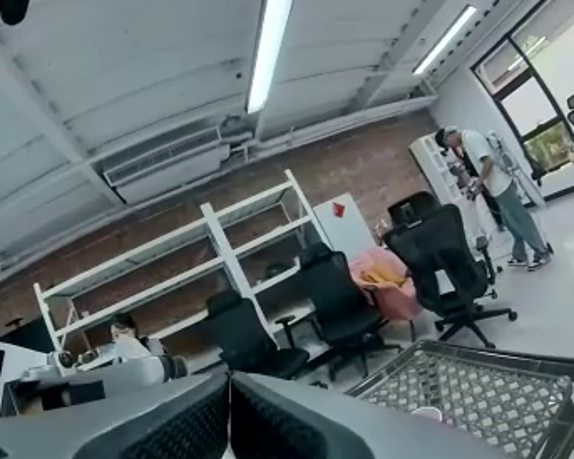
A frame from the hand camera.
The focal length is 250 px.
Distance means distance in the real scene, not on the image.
Point [295, 223] and point [415, 245] are 1.3 meters apart.
Point [412, 118] and point [168, 79] are 4.4 meters apart.
Point [62, 220] and point [94, 350] are 1.8 meters apart.
Along the camera's viewing axis, point [412, 118] is 4.6 meters out.
Looking at point [62, 220] and point [397, 228], the one further back is point [62, 220].
The additional distance from the camera to point [295, 223], beyond point [168, 79], is 0.9 meters.
